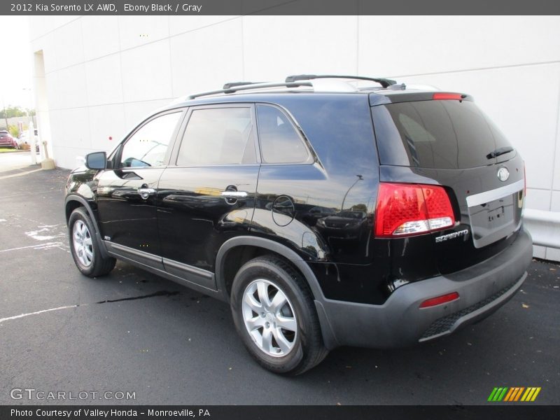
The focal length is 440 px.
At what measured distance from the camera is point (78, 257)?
5191mm

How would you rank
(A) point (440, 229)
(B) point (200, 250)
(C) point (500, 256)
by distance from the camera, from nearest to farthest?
(A) point (440, 229), (C) point (500, 256), (B) point (200, 250)

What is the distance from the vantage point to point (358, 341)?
2594 millimetres

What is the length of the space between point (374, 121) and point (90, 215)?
3.45 m

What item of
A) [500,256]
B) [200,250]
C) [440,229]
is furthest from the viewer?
[200,250]

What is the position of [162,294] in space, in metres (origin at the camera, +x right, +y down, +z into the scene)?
(-1.20, 0.87, 4.55)

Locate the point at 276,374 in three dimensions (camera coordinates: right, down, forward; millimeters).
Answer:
(-27, 1136, 3055)

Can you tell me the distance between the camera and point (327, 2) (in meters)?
7.33

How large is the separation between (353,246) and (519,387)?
150 cm

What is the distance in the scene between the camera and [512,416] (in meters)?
2.59

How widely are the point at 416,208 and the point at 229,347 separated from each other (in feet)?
6.19

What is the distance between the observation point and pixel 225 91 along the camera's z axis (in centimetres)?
368

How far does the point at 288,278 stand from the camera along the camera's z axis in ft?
9.16

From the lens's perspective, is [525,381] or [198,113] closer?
[525,381]

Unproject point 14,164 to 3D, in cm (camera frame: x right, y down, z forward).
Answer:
(-1313, -223, 2191)

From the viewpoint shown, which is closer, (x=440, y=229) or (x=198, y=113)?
(x=440, y=229)

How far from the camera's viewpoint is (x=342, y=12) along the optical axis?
7129 mm

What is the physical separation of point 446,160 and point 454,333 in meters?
1.00

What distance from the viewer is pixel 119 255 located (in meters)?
4.49

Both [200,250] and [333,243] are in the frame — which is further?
[200,250]

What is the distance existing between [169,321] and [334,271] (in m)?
1.97

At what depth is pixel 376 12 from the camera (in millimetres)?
6648

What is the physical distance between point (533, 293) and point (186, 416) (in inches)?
137
